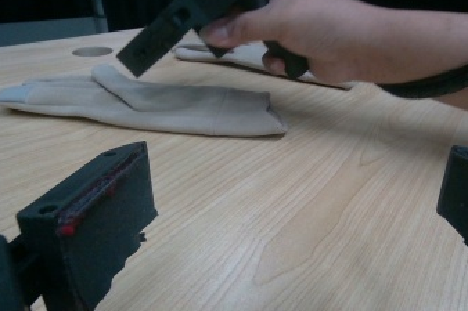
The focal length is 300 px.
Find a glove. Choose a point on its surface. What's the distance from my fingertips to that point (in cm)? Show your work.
Where the fingertips would meet: pixel (292, 165), depth ≈ 11.4 cm
Glove: pixel (212, 111), depth ≈ 26.2 cm
Forward = object depth − fingertip depth = 26.2 − 11.4 = 14.8 cm
Right of the fingertips ≈ -5.7 cm
Down from the fingertips ≈ -3.7 cm
Straight-line distance = √(forward² + right² + down²) = √(14.8² + (-5.7)² + (-3.7)²) = 16.3 cm
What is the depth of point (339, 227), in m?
0.176
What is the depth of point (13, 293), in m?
0.046
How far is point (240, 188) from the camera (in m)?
0.199
